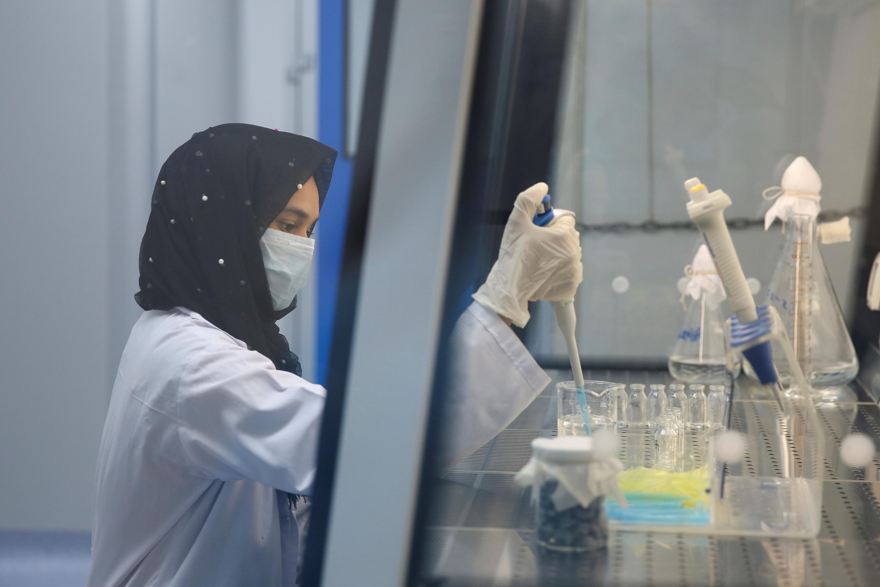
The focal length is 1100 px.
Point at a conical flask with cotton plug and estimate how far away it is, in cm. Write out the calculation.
Pixel: (809, 286)
Edge pixels: (793, 162), (825, 399)
Apparent size = sqrt((825 - 793)^2 + (399 - 162)^2) = 239 px
True size: about 36.3 cm
Depth = focal length * true size / apparent size = 1100 * 36.3 / 239 = 167.1 cm
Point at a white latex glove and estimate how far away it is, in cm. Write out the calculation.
Pixel: (533, 260)
Edge pixels: (510, 320), (546, 185)
Apparent size = sqrt((546 - 510)^2 + (320 - 185)^2) = 140 px
True size: about 16.8 cm
Depth = focal length * true size / apparent size = 1100 * 16.8 / 140 = 132.0 cm
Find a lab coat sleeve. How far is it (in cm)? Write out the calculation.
Pixel: (485, 382)
Edge pixels: (446, 468), (501, 319)
Apparent size = sqrt((501 - 446)^2 + (468 - 319)^2) = 159 px
True size: about 18.5 cm
Depth = focal length * true size / apparent size = 1100 * 18.5 / 159 = 128.0 cm
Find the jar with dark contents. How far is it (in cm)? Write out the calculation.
Pixel: (569, 496)
Edge pixels: (562, 439), (576, 551)
Apparent size = sqrt((576 - 562)^2 + (551 - 439)^2) = 113 px
True size: about 10.6 cm
Depth = focal length * true size / apparent size = 1100 * 10.6 / 113 = 103.2 cm
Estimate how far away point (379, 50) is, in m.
1.005
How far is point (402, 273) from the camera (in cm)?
99.3
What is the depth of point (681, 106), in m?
1.944
